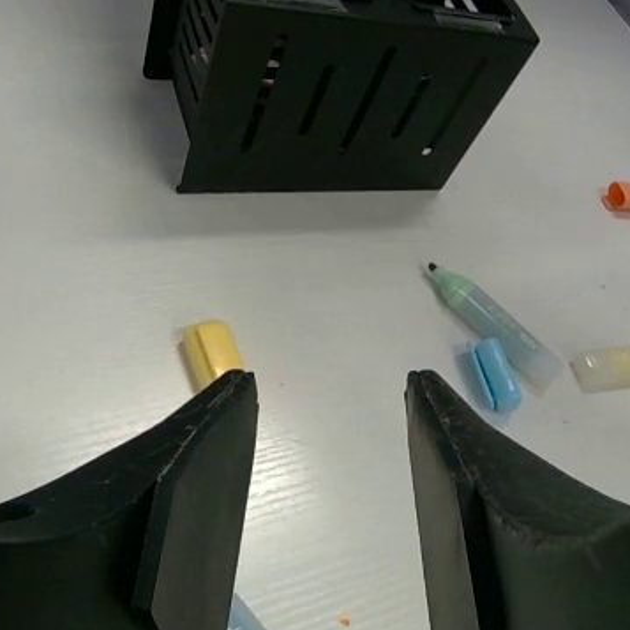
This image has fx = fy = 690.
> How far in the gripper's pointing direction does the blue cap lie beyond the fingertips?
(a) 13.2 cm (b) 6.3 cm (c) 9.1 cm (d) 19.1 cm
a
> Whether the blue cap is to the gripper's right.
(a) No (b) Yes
b
